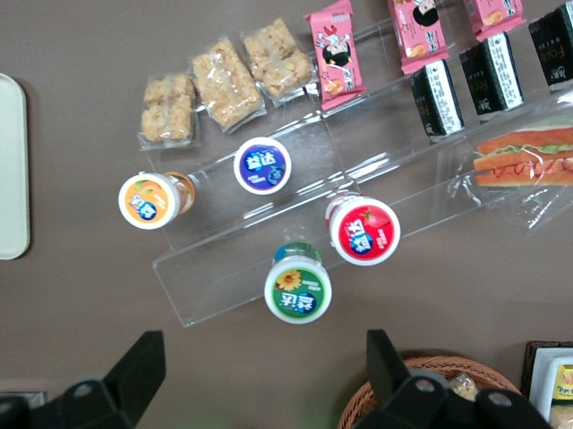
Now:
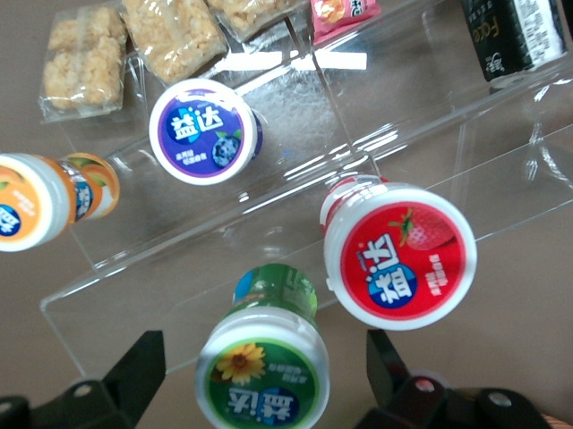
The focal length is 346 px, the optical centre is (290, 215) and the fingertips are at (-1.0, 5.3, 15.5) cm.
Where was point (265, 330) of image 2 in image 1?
[301, 264]
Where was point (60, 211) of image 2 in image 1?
[176, 207]
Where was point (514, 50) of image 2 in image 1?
[436, 124]
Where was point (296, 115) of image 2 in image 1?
[310, 153]
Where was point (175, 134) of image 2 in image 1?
[248, 166]
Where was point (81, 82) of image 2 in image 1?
[168, 125]
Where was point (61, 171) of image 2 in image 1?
[175, 184]
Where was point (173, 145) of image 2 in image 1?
[246, 172]
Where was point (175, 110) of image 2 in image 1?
[249, 153]
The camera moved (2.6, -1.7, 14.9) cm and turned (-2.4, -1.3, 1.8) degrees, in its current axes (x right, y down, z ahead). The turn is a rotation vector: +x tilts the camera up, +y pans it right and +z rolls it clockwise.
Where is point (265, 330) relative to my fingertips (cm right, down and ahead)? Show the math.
Same point in image 1: (301, 264)
Lens distortion: small
With the camera's turn undone = (301, 264) rotated by (2.4, 1.3, -1.8) degrees = (310, 249)
Parallax in y = 249 − 330 = -81 px
Pixels from centre = 249 − 215 = 34 px
Depth = (focal length × move down − pixels from centre × move ahead) / parallax = (346 × (-1.7) − 34 × 14.9) / (-81) = (-588.2 − 506.6) / (-81) = -1094.8 / (-81) = 13.5 cm
Right of the camera = (x − centre x) × depth / focal length = (265 − 290) × 13.5 / 346 = -1.0 cm
Down from the camera = (y − centre y) × depth / focal length = (330 − 215) × 13.5 / 346 = 4.5 cm
Offset = (right, down, depth) − fingertips = (-1.0, 4.5, 13.5) − (-1.0, 5.3, 15.5) = (0.0, -0.8, -2.0) cm
Is that point where the fingertips would close? yes
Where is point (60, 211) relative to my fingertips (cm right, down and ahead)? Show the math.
Same point in image 1: (176, 207)
Lens distortion: small
With the camera's turn undone = (176, 207) rotated by (2.4, 1.3, -1.8) degrees = (184, 196)
Parallax in x = 184 − 60 = 124 px
Pixels from centre = 184 − 290 = -106 px
Depth = (focal length × move right − pixels from centre × move ahead) / parallax = (346 × 2.6 − (-106) × 14.9) / 124 = (899.6 − (-1579.4)) / 124 = 2479 / 124 = 20.0 cm
Right of the camera ≈ -13.5 cm
Down from the camera ≈ -0.2 cm
Offset = (right, down, depth) − fingertips = (-13.5, -0.2, 20.0) − (-1.0, 5.3, 15.5) = (-12.5, -5.5, 4.5) cm
Is that point where the fingertips would close? no
